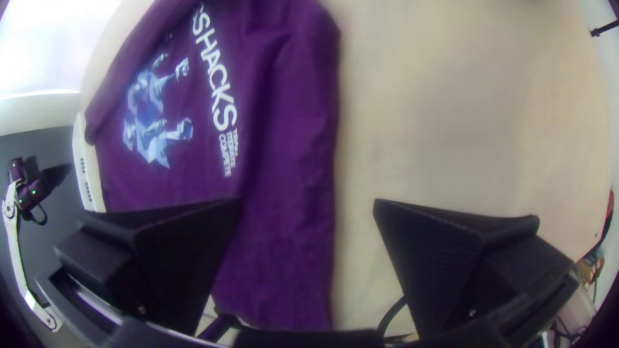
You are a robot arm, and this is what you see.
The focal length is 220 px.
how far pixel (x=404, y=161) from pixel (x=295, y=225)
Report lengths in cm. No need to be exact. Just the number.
10

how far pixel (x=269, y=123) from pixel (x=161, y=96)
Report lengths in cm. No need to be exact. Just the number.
18

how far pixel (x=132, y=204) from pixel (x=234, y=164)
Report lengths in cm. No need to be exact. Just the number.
31

